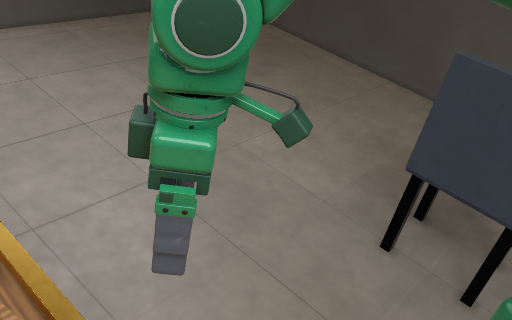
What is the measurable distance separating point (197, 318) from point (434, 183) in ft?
3.459

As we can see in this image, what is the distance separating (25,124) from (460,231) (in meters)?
2.314

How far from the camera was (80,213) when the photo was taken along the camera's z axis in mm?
2052

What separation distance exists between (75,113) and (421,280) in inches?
78.39

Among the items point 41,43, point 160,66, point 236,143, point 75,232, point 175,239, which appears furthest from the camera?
point 41,43

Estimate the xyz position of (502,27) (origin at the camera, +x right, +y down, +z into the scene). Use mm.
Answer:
(1712, -920, 3350)

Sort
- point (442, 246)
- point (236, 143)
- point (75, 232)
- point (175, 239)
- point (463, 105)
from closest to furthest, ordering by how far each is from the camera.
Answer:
point (175, 239)
point (463, 105)
point (75, 232)
point (442, 246)
point (236, 143)

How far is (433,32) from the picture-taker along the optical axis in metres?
3.673

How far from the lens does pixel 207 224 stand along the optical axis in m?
2.146

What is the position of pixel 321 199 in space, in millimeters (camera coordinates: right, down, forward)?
(335, 202, 2465)

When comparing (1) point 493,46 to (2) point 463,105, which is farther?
(1) point 493,46

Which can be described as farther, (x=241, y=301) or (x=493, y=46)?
(x=493, y=46)

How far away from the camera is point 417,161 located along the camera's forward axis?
76.04 inches

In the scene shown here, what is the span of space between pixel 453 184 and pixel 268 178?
3.168ft

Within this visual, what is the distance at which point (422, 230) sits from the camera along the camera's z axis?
7.908 feet

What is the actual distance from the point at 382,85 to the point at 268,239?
2.243m

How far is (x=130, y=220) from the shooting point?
2.075 m

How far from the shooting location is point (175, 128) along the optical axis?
0.370 m

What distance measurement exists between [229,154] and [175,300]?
3.421 feet

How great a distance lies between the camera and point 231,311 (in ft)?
5.840

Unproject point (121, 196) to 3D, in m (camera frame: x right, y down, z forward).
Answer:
(-0.611, 0.166, 2.192)

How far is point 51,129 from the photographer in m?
2.523

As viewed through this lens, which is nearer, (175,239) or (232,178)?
(175,239)
